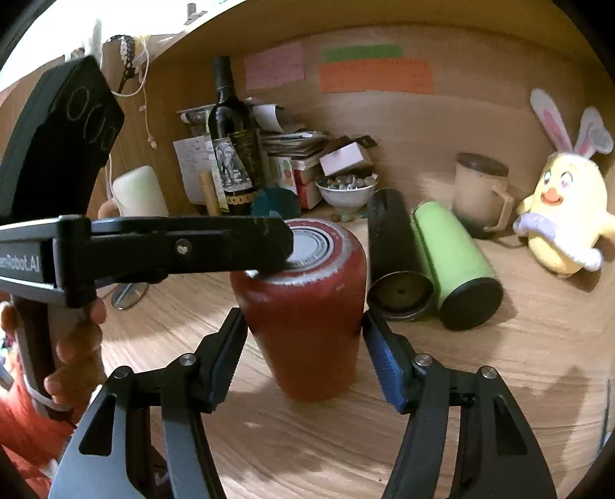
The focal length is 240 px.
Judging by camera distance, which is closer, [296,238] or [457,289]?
[296,238]

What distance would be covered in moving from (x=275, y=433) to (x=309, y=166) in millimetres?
375

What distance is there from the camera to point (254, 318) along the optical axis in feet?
0.319

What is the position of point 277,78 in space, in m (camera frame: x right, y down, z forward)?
(-0.051, -0.370, 0.394)

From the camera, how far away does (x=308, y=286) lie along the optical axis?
3.43 inches

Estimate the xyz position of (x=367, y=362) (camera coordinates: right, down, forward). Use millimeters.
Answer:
(55, 91, 182)

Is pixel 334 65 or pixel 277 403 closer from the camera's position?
pixel 277 403

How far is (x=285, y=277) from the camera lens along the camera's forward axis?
89 millimetres

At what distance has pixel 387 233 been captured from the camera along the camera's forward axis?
0.234 metres

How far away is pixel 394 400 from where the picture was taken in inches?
2.64

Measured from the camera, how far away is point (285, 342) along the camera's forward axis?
0.100 metres

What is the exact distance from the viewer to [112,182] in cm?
30.6

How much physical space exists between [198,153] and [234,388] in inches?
16.28

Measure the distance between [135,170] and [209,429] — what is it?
14.79 inches

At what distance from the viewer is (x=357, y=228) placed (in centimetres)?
36.6

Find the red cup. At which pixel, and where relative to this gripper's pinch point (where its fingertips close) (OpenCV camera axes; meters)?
(303,307), offset (-0.001, -0.017, -0.042)

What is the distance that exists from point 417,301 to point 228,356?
18.1 centimetres
